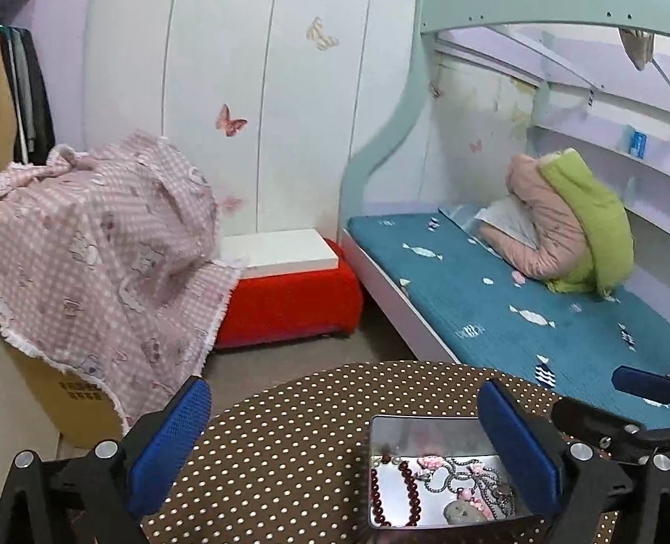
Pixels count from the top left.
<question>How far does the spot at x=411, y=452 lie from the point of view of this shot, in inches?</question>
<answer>~10 inches</answer>
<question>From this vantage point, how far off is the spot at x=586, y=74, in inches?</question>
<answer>~42 inches</answer>
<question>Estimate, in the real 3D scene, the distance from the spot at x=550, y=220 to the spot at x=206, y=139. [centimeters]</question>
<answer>~138 centimeters</answer>
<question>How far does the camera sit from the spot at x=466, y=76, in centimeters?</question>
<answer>~136 centimeters</answer>
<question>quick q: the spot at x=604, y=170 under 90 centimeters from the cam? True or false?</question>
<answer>false</answer>
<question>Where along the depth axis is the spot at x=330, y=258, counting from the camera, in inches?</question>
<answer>~50 inches</answer>
